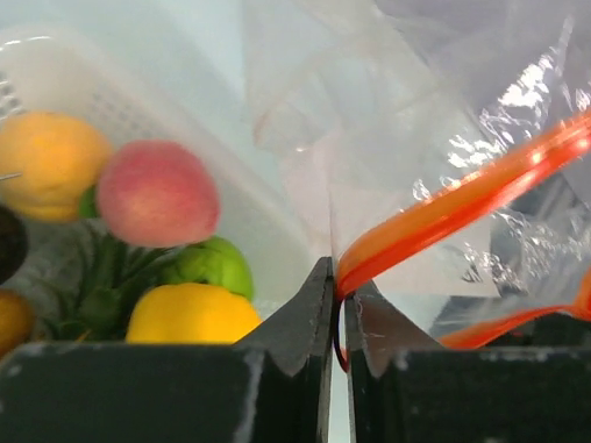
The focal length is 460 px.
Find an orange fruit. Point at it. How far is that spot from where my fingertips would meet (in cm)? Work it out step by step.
Where the fingertips would meet: pixel (338, 267), depth ≈ 14.9 cm
Orange fruit: pixel (37, 163), depth ≈ 28.3 cm
Ahead = object depth - fingertip depth = 28.3 - 14.9 = 13.4 cm
Right of the fingertips ≈ -19.0 cm
Down from the fingertips ≈ -4.9 cm
Total distance = √(ahead² + right² + down²) = √(13.4² + (-19.0)² + (-4.9)²) = 23.8 cm
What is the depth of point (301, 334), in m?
0.08
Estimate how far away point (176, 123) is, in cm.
31.0
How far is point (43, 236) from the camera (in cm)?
32.1
